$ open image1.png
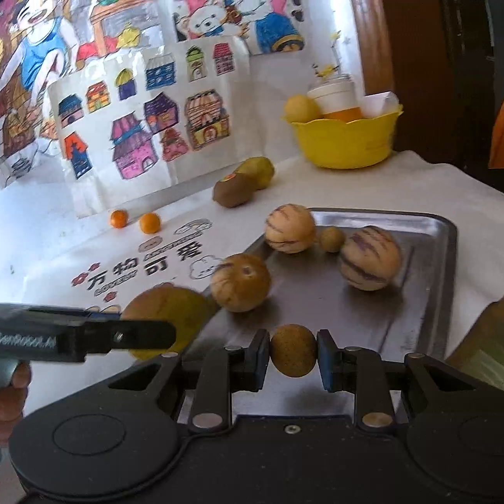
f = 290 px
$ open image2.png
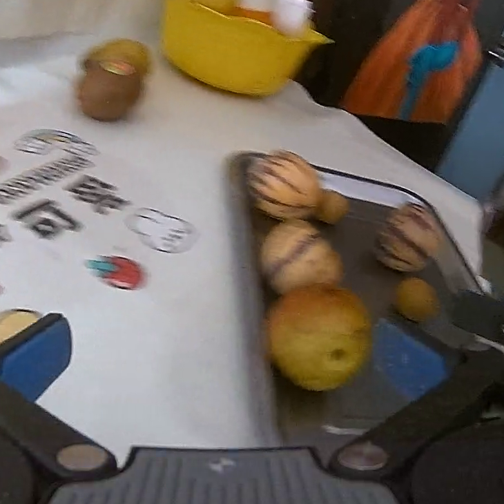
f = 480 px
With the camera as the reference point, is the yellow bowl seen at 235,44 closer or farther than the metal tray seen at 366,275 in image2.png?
farther

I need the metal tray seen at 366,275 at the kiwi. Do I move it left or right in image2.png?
left

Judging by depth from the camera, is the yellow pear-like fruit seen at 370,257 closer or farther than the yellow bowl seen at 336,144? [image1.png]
closer

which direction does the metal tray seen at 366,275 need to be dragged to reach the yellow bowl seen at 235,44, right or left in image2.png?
left

